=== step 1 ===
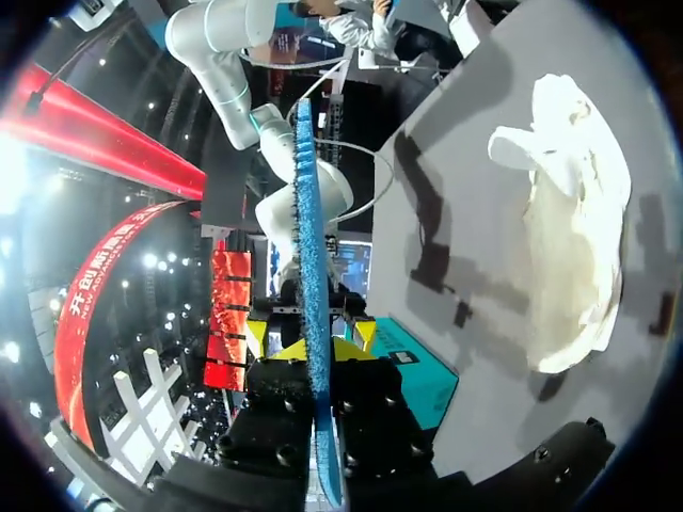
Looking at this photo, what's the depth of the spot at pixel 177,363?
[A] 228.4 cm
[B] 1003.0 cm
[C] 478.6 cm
[C] 478.6 cm
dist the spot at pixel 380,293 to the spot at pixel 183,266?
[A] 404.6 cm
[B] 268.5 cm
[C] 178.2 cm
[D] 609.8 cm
[D] 609.8 cm
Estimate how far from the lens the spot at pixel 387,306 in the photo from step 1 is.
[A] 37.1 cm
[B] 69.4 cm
[B] 69.4 cm
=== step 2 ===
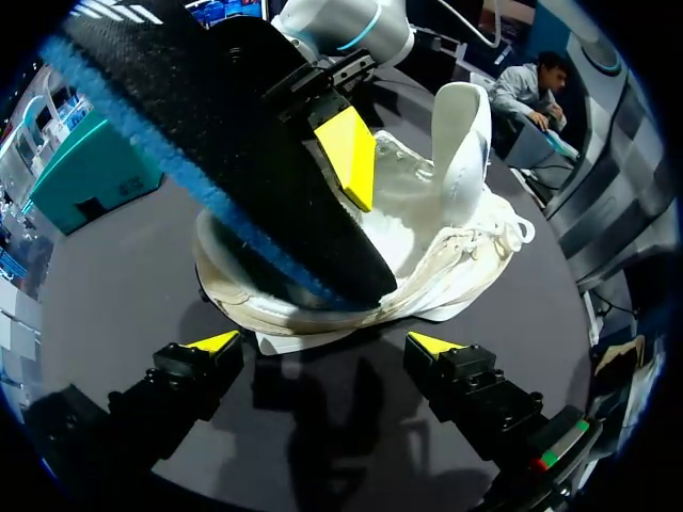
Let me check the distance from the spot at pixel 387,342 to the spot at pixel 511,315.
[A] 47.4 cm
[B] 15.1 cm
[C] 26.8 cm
[B] 15.1 cm
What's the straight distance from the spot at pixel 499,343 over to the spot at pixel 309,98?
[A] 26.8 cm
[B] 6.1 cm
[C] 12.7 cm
[A] 26.8 cm
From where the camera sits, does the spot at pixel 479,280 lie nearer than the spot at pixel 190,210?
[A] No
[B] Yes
[B] Yes
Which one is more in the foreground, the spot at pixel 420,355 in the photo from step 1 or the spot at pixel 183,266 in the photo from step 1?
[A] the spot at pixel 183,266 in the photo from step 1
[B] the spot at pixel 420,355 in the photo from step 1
[B] the spot at pixel 420,355 in the photo from step 1
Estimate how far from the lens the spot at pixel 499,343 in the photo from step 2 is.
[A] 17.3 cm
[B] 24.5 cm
[A] 17.3 cm
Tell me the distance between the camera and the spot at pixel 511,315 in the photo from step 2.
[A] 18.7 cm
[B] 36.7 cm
[A] 18.7 cm
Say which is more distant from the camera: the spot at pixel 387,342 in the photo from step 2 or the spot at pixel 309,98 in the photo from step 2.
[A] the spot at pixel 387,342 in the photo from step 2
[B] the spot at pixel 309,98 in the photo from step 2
[A] the spot at pixel 387,342 in the photo from step 2
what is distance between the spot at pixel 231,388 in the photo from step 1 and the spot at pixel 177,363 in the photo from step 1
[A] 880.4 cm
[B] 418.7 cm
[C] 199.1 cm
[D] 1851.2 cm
[C] 199.1 cm
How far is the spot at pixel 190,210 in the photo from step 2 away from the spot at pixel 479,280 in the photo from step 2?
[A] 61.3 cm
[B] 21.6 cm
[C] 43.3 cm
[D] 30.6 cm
[D] 30.6 cm
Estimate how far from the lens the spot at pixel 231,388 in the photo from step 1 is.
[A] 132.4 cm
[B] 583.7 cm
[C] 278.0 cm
[B] 583.7 cm
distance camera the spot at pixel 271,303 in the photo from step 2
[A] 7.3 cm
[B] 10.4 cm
[B] 10.4 cm
